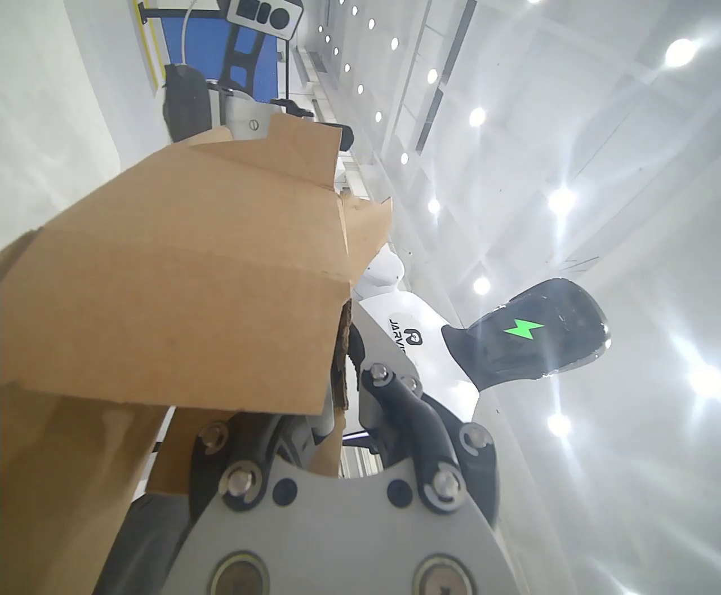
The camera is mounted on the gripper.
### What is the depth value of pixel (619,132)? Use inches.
110.2 inches.

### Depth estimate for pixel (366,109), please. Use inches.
243.7 inches.

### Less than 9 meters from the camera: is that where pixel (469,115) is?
Yes.

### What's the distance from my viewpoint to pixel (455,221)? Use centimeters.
490.3 centimeters.

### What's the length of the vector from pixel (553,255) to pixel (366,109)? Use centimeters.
520.9 centimeters.

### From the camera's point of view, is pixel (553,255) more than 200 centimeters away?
Yes.

